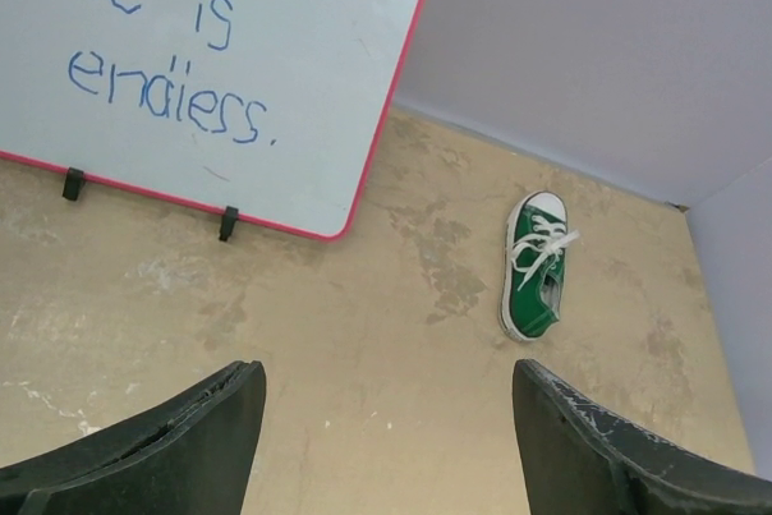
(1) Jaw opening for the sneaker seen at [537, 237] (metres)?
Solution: 0.079m
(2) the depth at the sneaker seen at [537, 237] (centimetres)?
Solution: 76.9cm
